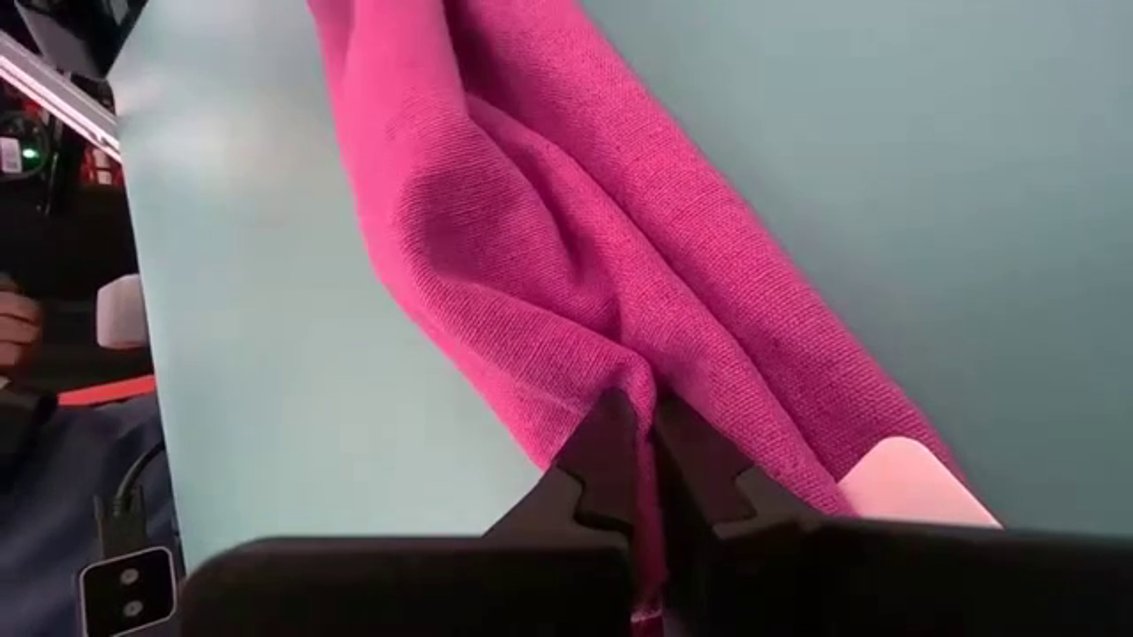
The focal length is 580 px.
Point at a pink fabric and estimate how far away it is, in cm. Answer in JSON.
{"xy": [576, 257], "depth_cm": 13.2}
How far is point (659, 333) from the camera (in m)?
0.116
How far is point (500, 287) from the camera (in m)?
0.129
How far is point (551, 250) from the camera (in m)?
0.129
